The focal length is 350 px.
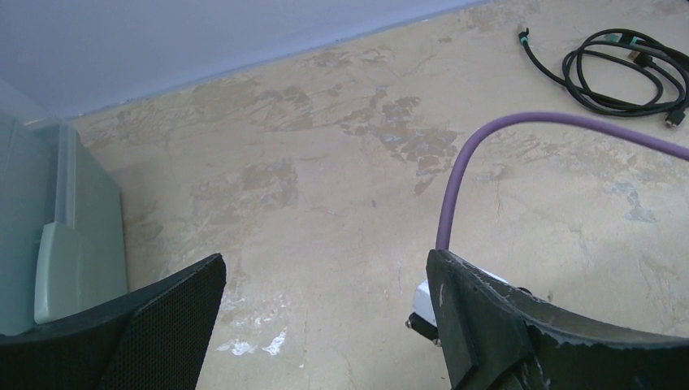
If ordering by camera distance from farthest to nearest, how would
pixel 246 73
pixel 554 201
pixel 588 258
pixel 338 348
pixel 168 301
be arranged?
pixel 246 73 > pixel 554 201 > pixel 588 258 > pixel 338 348 > pixel 168 301

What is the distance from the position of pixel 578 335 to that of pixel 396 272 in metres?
0.33

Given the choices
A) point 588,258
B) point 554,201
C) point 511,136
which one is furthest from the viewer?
point 511,136

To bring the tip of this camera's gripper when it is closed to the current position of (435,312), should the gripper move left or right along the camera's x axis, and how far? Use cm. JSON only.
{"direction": "right", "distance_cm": 4.1}

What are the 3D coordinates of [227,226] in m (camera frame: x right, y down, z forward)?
(-0.152, 0.035, 0.434)

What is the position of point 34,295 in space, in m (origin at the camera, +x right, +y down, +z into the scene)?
(-0.241, 0.074, 0.264)

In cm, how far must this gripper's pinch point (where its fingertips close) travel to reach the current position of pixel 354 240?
26.1

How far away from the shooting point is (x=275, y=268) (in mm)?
398

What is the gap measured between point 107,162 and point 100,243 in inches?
8.04

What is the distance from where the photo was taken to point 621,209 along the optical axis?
1.301ft

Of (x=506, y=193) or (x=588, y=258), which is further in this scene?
(x=506, y=193)

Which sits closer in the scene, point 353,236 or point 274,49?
point 353,236

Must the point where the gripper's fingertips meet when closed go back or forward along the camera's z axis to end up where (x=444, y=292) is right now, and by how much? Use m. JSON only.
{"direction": "back", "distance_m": 0.025}

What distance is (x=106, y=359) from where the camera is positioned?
6.8 centimetres

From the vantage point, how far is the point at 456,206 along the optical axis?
1.375 ft

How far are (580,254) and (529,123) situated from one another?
19.3cm

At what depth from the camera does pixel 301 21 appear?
0.60 m

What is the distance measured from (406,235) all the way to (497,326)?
325 mm

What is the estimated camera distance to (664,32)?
55.1 centimetres

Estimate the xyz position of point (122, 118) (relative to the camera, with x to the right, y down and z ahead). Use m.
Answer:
(-0.371, -0.130, 0.563)

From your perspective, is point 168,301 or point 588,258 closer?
point 168,301

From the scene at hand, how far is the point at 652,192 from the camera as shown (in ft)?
1.32

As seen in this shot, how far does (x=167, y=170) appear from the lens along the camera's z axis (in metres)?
0.49

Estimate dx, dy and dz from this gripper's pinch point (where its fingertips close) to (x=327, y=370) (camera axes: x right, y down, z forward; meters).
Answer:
(-0.013, 0.142, 0.188)

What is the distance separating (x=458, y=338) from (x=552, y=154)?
41.9cm

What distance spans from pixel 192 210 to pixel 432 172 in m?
0.32

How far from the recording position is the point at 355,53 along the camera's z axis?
0.60 metres
